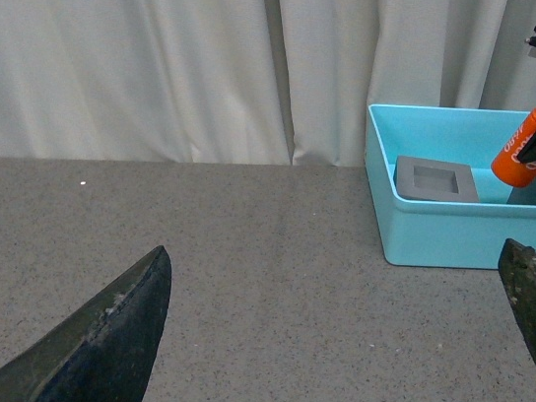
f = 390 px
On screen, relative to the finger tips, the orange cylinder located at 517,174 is higher.
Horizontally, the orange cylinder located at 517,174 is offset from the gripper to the right.
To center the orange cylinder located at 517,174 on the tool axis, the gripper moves 0.242 meters to the right and 0.144 meters down.
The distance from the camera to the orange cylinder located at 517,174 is 0.438 meters.
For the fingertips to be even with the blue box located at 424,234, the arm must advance 0.258 meters.
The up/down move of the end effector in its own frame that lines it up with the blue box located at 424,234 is 0.190 meters down.
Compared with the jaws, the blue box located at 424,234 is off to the right.
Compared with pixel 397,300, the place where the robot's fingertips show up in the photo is higher.
